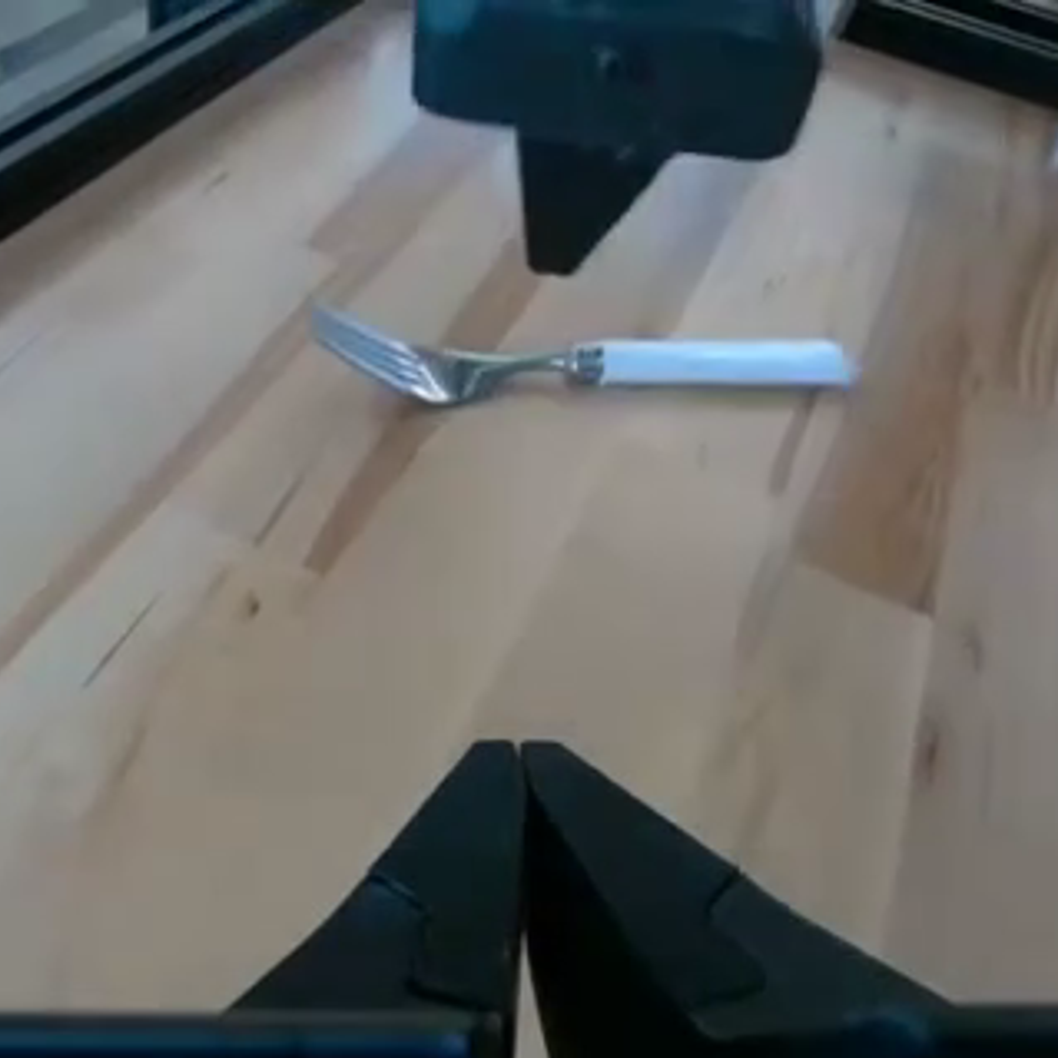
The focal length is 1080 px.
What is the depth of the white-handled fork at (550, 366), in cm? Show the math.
Physical size: about 15.5 cm
Endpoints: (333, 351), (840, 387)
Size in pixels = sqrt((840 - 333)^2 + (387 - 351)^2) = 508 px
Depth = focal length * physical size / size in pixels = 1080 * 15.5 / 508 = 33.0 cm
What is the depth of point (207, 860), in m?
0.20
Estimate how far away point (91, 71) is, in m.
0.35
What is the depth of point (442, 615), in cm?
24.5
